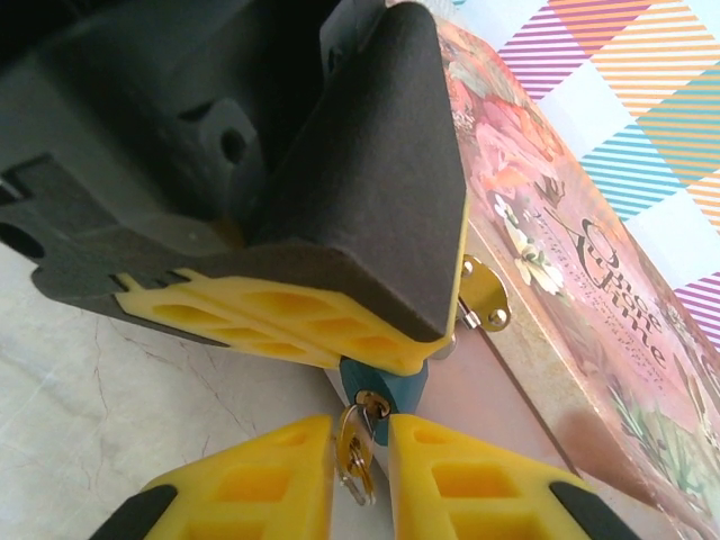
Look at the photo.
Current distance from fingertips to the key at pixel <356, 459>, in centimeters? Close to 0.5 cm.
